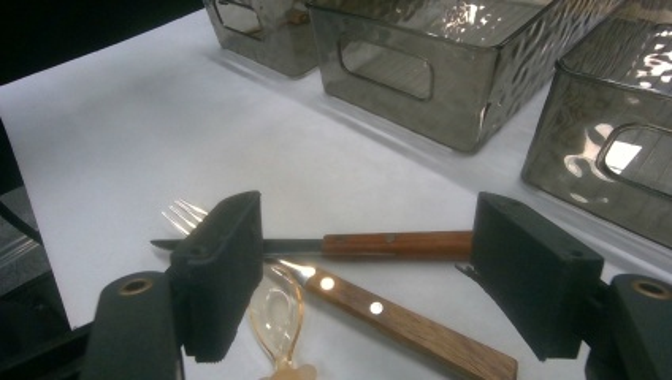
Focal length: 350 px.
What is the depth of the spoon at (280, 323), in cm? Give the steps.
Real size ≈ 2.6 cm
Edges: (252, 329), (301, 320)
Size in the image = √((301 − 252)² + (329 − 320)²) = 50 px
Distance = focal length × real size / size in the image = 350 × 2.6 / 50 = 18.2 cm
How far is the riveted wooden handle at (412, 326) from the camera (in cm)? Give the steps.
Real size ≈ 1.2 cm
Edges: (405, 342), (417, 316)
Size in the image = √((417 − 405)² + (342 − 316)²) = 29 px
Distance = focal length × real size / size in the image = 350 × 1.2 / 29 = 14.5 cm
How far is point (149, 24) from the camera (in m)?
0.542
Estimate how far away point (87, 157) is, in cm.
29.6
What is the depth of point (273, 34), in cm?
31.0
